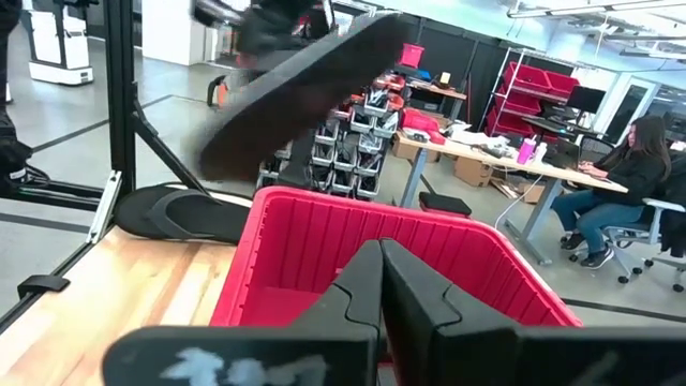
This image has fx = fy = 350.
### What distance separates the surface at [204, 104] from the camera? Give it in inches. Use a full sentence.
From where the picture was taken, the surface at [204, 104] is about 165.2 in away.

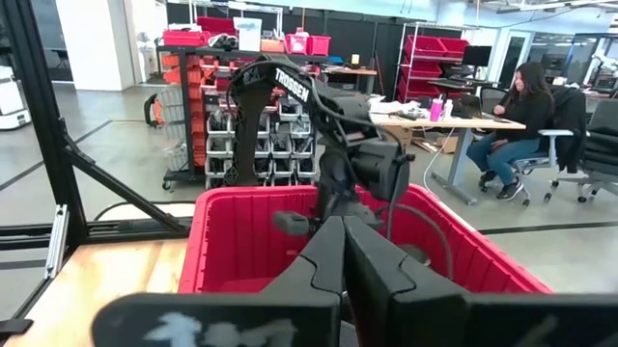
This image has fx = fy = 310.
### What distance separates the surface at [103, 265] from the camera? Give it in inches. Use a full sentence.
From where the picture was taken, the surface at [103, 265] is about 25.6 in away.

